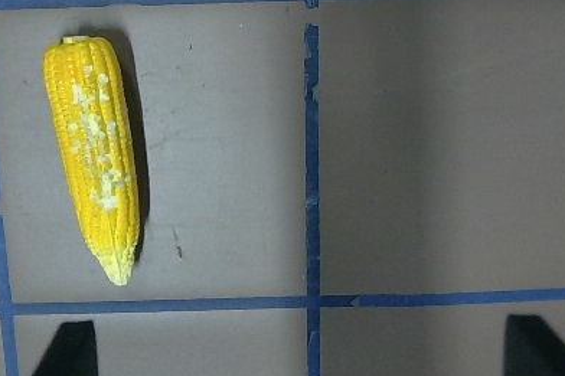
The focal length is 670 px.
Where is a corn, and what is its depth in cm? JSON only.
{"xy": [84, 85], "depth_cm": 45.1}
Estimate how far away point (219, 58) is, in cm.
48.4
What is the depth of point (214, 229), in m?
0.511
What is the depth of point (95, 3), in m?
0.476
